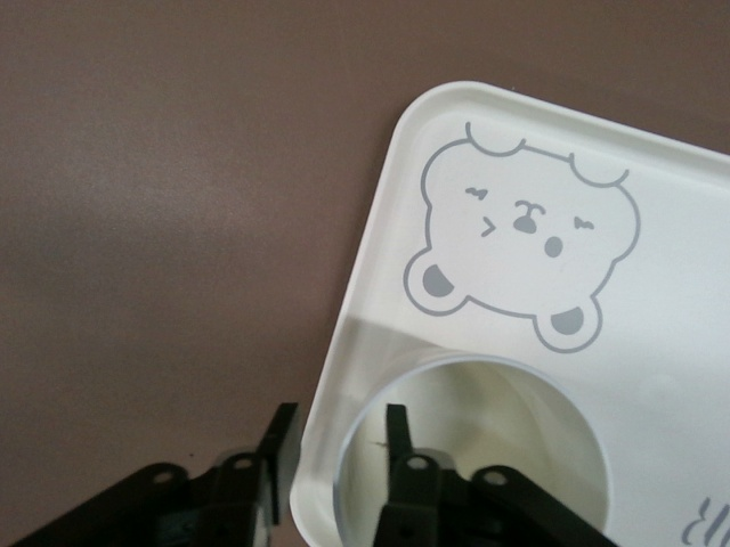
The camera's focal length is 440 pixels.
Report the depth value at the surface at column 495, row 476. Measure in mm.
110 mm
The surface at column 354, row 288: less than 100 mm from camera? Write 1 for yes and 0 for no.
0
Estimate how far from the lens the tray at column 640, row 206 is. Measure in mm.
202 mm
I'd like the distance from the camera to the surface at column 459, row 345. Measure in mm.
203 mm
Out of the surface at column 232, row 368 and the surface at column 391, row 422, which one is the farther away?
the surface at column 232, row 368
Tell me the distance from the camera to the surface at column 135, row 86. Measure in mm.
208 mm
